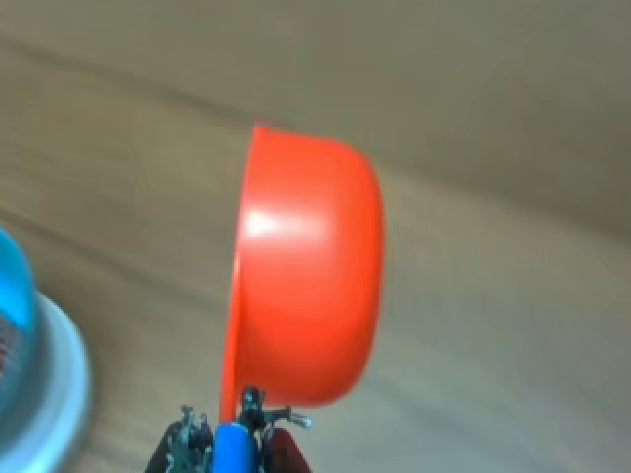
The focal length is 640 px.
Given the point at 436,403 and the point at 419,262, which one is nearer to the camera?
the point at 436,403

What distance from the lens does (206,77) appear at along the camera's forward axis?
50.3 cm

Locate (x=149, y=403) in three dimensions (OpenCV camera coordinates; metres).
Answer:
(-0.105, 0.105, 0.392)

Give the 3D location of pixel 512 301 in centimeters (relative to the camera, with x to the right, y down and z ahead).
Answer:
(12.4, 4.1, 41.9)

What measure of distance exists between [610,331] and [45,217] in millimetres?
402

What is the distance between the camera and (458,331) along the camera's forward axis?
1.343 feet

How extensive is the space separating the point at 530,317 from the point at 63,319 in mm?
298

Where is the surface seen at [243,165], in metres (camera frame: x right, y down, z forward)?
(-0.058, -0.056, 0.494)

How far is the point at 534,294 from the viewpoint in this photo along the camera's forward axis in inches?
16.57

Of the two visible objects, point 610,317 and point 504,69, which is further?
point 610,317

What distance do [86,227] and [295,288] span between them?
39.0cm

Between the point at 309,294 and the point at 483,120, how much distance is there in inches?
12.35

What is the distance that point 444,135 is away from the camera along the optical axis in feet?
1.42

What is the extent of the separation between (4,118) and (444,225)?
391 millimetres

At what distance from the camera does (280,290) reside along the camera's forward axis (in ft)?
0.40

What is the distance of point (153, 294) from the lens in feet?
1.43

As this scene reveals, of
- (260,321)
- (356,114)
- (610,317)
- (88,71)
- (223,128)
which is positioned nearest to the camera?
(260,321)

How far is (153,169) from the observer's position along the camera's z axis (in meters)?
0.50

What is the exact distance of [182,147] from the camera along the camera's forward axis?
510 millimetres

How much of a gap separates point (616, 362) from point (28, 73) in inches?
21.08

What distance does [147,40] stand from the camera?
1.642 feet

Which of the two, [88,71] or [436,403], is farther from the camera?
[88,71]

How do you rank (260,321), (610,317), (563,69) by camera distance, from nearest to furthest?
1. (260,321)
2. (563,69)
3. (610,317)
